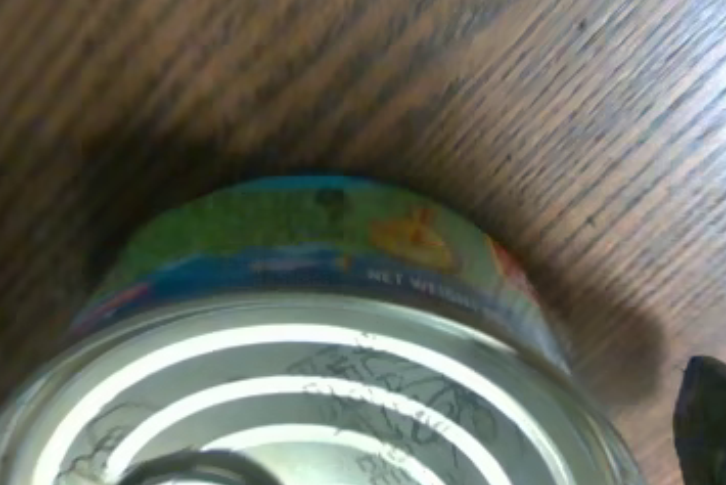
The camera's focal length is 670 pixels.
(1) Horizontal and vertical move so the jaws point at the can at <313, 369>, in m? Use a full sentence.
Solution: Aligning the claw with the can at <313, 369> in the gripper's own frame takes 0.002 m left and 0.024 m up.
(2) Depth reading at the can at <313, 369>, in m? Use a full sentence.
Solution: In camera coordinates, the can at <313, 369> has a depth of 0.066 m.
